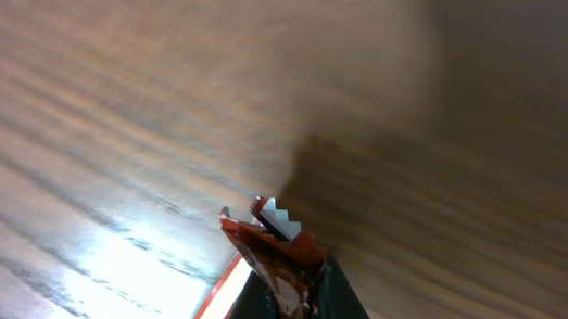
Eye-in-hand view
Point [43, 113] is at a depth of 11.7 centimeters.
Point [200, 303] lies at roughly 11.9 centimeters from the camera.
The picture puts point [432, 247] at a depth of 11.8 centimeters.
The distance from the camera to point [294, 292] is 7.8 centimeters.
As the crow flies, point [200, 303] to point [294, 292] is 5.5 centimeters.
